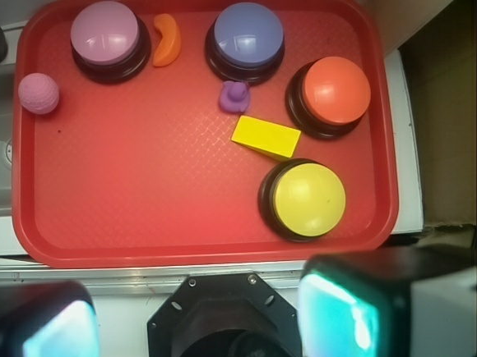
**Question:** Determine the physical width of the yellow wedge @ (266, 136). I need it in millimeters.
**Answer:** Approx. 33 millimeters.

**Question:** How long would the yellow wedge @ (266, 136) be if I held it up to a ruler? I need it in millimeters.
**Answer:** Approx. 66 millimeters.

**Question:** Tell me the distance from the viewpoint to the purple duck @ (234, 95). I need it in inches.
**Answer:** Approx. 10.7 inches.

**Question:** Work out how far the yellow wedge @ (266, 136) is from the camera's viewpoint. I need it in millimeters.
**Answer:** Approx. 277 millimeters.

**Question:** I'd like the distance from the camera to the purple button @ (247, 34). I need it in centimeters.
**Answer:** Approx. 26.3 centimeters.

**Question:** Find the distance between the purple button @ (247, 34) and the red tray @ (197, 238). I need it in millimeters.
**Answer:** Approx. 213 millimeters.

